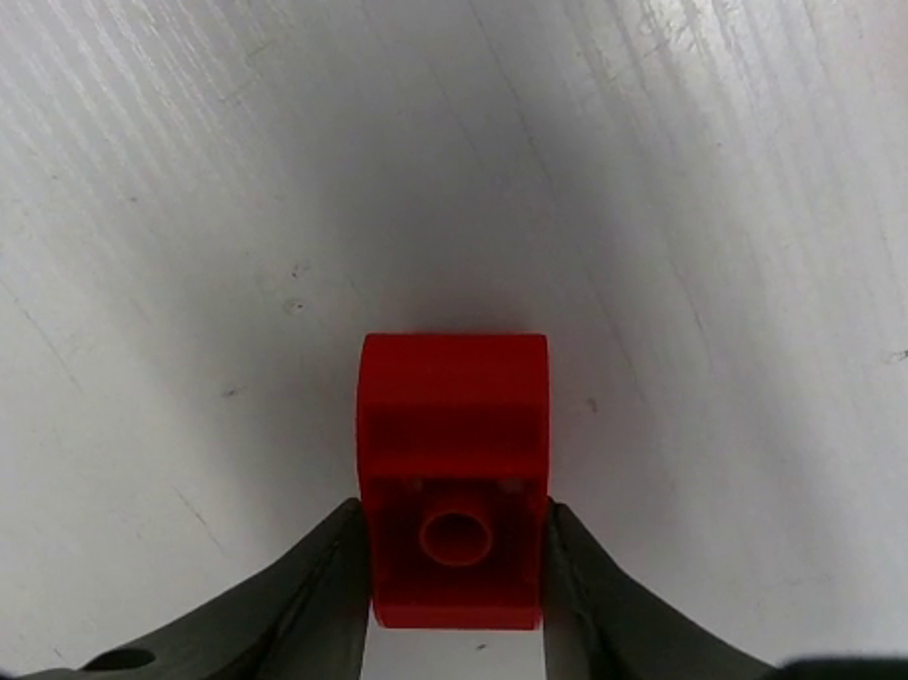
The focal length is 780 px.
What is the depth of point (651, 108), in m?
0.12
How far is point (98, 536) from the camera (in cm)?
16.7
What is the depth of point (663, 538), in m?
0.16
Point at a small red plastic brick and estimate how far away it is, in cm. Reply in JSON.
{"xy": [453, 405], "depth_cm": 12.6}
